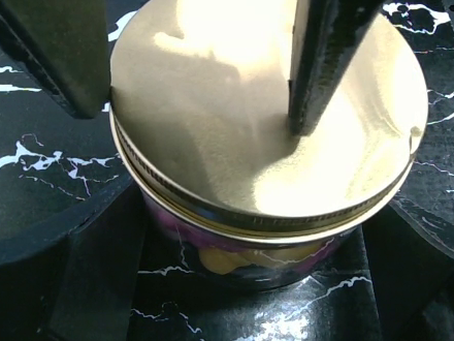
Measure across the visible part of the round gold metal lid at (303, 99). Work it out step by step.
Actual span ≈ 7.7 cm
Endpoints: (112, 99), (426, 99)
Span in the image = 426 - 112 = 314 px
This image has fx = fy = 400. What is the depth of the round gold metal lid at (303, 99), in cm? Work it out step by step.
Distance = focal length · actual span / span in the image = 400 · 7.7 / 314 = 9.8 cm
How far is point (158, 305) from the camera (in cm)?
13.4
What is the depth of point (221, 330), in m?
0.132
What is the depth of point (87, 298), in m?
0.094
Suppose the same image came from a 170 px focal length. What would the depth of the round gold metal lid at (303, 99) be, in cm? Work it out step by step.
Distance = focal length · actual span / span in the image = 170 · 7.7 / 314 = 4.2 cm
